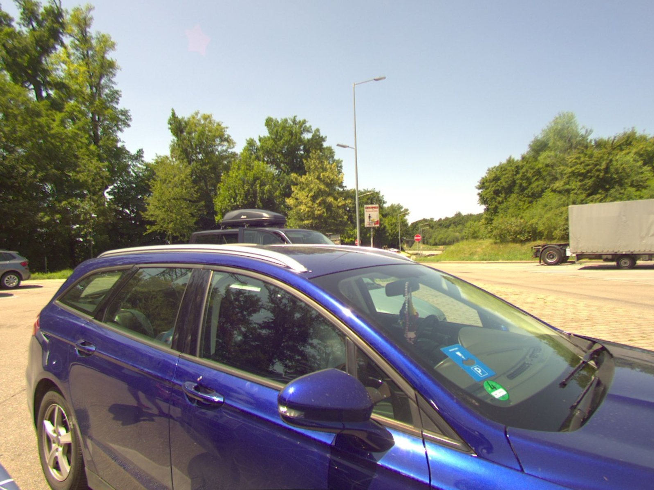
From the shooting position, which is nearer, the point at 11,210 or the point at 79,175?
the point at 11,210

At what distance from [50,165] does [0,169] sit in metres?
3.95

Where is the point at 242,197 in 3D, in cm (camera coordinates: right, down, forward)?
(-711, -384, 3371)

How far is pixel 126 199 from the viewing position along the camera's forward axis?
118ft

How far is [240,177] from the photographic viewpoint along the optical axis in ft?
113

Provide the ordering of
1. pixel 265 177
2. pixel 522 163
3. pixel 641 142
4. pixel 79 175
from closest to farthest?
pixel 79 175 < pixel 265 177 < pixel 641 142 < pixel 522 163

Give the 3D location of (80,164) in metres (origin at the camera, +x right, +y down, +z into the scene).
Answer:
(-17.44, -5.52, 27.53)

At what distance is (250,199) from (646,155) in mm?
37188

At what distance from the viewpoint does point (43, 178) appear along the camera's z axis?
23912mm

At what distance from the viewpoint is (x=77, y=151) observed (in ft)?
99.6

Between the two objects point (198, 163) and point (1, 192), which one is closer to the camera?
point (1, 192)

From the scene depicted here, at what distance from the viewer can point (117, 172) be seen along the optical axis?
3464 cm

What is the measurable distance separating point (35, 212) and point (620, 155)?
46.6 metres

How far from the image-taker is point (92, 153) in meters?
30.1

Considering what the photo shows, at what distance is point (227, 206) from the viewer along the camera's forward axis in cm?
3435

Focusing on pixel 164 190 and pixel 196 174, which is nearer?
pixel 164 190

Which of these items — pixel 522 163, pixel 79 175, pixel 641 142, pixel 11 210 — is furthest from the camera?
pixel 522 163

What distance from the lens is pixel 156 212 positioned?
31.5 meters

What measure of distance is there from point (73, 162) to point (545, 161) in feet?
144

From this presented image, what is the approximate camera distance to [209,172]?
51835 mm

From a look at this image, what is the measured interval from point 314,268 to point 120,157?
38.7 meters

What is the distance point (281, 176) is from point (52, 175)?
45.7 metres

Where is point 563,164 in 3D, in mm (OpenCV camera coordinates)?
(24834, -8309, 45257)
